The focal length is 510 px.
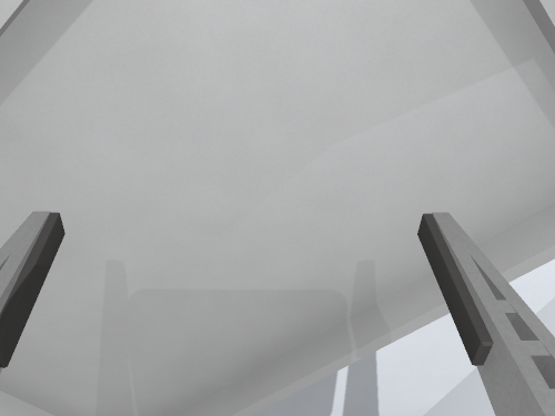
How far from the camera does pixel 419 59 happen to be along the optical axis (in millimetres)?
147

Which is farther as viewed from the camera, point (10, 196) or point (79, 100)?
point (10, 196)

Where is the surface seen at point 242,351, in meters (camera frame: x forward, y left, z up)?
(0.227, 0.015, -0.063)

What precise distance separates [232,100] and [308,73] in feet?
0.078

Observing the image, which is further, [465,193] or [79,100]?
[465,193]

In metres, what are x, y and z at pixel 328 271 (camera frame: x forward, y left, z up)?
(0.199, -0.019, -0.024)

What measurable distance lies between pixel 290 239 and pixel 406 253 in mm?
45

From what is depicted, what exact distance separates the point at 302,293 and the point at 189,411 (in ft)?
0.316

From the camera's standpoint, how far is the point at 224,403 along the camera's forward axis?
238 millimetres

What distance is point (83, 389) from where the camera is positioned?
0.241m

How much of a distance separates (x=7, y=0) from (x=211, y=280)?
4.70 inches

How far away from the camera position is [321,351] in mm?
217

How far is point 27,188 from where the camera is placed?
16.7 centimetres

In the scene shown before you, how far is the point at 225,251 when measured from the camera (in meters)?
0.190

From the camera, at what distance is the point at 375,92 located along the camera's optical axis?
0.152 meters

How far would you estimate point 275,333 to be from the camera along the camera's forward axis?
22.1cm
